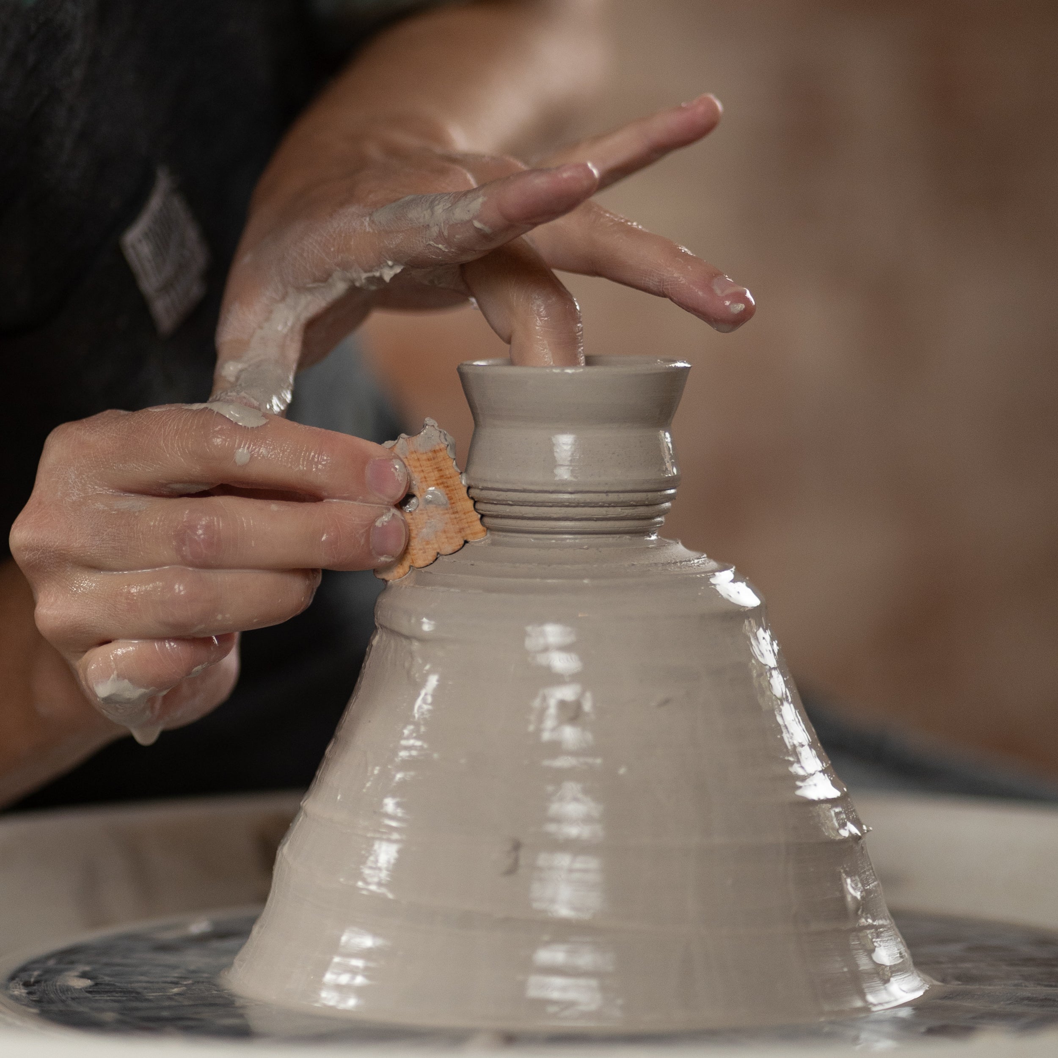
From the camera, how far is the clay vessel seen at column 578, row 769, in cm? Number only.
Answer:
44.7
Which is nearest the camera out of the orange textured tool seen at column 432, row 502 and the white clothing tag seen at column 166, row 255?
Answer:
orange textured tool
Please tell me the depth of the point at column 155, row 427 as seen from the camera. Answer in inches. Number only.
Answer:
19.1
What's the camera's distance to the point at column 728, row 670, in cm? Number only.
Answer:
46.6
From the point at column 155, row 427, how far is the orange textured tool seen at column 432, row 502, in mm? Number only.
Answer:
66
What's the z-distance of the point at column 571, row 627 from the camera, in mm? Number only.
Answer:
458
